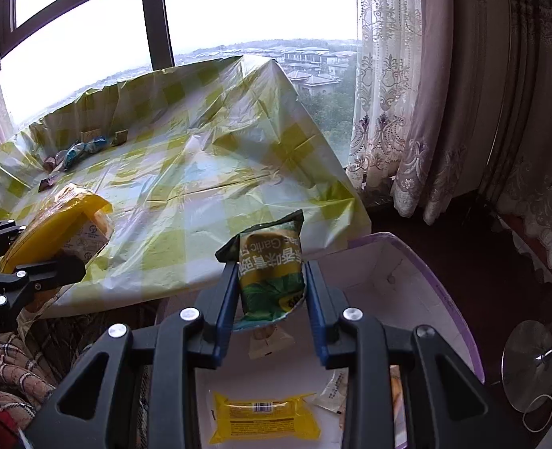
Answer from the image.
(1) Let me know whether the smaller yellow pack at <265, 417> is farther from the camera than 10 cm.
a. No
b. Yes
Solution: b
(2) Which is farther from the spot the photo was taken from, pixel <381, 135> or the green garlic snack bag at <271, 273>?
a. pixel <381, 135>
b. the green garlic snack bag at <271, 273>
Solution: a
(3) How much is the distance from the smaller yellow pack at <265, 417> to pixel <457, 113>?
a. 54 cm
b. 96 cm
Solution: b
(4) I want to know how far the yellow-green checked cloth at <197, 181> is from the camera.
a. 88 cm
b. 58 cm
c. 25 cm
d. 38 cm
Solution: d
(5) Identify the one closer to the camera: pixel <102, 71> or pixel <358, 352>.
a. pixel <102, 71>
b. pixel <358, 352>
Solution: b
